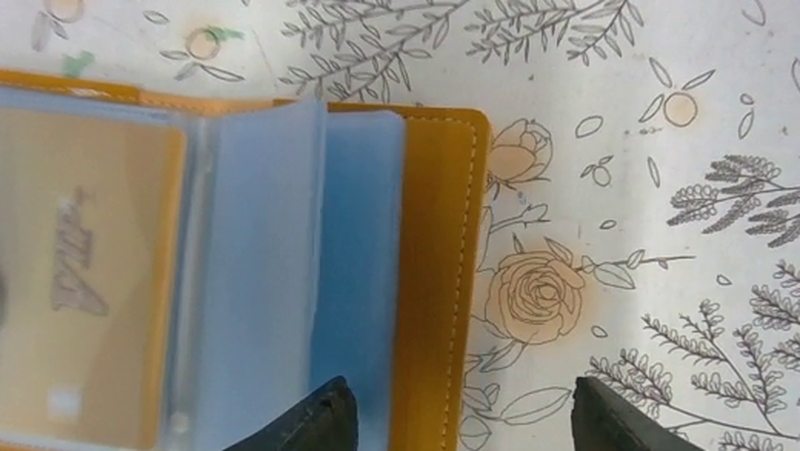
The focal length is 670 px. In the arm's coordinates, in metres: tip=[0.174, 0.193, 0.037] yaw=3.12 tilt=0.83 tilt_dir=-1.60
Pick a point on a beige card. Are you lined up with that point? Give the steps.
Beige card: at (70, 203)
Going straight down, the gripper lands at: (465, 373)
Offset right in the image ≈ -0.104 m
Offset up in the image ≈ 0.047 m
Image right, in the arm's axes = (cos(yaw), sin(yaw)) = (cos(3.12), sin(3.12)) = (-1.000, 0.022)
Image up, in the arm's axes = (-sin(yaw), cos(yaw)) = (-0.022, -1.000)
Move = offset right × image right + offset up × image up = -0.104 × (-1.000, 0.022) + 0.047 × (-0.022, -1.000) = (0.103, -0.049) m
Goal = tip + move = (0.174, 0.193) + (0.103, -0.049) = (0.277, 0.144) m
Length of the move = √(0.103² + (-0.049)²) = 0.114 m
Lined up (within 0.02 m)? 0.114 ≥ 0.02, so no
